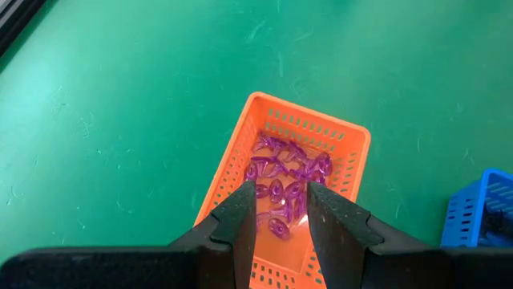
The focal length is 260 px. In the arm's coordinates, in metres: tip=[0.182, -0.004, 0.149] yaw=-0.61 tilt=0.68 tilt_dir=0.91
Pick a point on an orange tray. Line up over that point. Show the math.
Orange tray: at (285, 264)
Spot straight below the gripper: (263, 217)
Error right in the image ≈ 0.021 m
Error up in the image ≈ -0.042 m
Image right, in the arm's axes = (cos(yaw), sin(yaw)) = (cos(-0.61), sin(-0.61)) = (0.820, -0.573)
Image up, in the arm's axes = (-sin(yaw), cos(yaw)) = (0.573, 0.820)
Move = error right × image right + error up × image up = 0.021 × (0.820, -0.573) + (-0.042) × (0.573, 0.820) = (-0.007, -0.046) m
New position = tip + move = (0.182, -0.004) + (-0.007, -0.046) = (0.175, -0.050) m
Length of the move = √((-0.007)² + (-0.046)²) = 0.047 m
Lined up before moving (within 0.02 m)? 0.047 ≥ 0.02, so no
